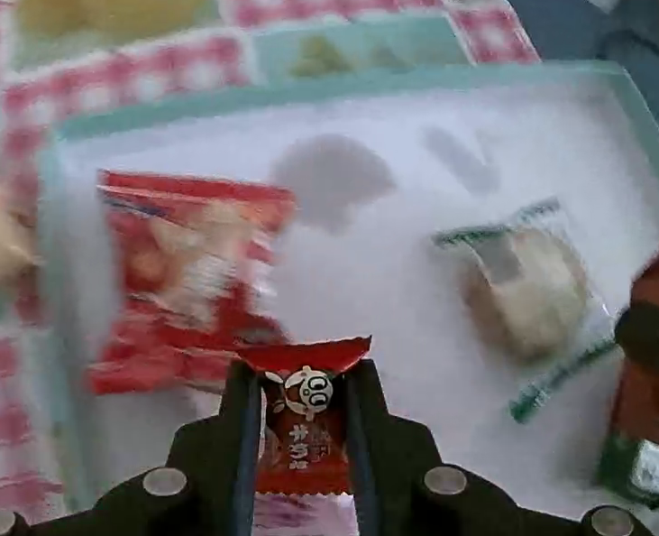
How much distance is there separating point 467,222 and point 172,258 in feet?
0.44

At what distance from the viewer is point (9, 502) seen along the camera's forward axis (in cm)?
17.1

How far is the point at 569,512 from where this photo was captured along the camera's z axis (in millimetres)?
205

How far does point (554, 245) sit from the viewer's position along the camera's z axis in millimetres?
218

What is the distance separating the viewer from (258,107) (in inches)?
8.82

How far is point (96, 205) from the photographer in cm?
21.1

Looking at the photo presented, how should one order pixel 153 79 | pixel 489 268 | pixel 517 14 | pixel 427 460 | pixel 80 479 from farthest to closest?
pixel 517 14
pixel 153 79
pixel 489 268
pixel 80 479
pixel 427 460

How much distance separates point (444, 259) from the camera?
235mm

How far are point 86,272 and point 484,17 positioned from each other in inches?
10.15

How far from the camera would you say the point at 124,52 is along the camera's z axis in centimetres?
24.3

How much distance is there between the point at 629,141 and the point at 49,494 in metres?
0.33

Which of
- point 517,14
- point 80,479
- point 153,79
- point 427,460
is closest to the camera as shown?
point 427,460

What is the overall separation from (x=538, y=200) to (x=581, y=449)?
119 mm

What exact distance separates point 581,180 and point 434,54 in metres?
0.10

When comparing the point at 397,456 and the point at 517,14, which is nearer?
the point at 397,456

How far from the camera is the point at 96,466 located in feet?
0.57

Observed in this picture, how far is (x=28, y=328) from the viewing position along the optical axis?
0.19 m

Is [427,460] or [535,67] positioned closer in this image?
[427,460]

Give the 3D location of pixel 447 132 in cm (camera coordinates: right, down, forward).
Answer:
(5.8, -6.5, 25.8)

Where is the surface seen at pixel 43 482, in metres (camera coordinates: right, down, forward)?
(-0.105, 0.082, 0.176)

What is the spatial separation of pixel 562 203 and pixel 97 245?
216 mm

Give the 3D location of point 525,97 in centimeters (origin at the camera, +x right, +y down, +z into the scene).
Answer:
(10.5, -8.8, 27.1)

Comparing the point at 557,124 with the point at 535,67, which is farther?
the point at 557,124
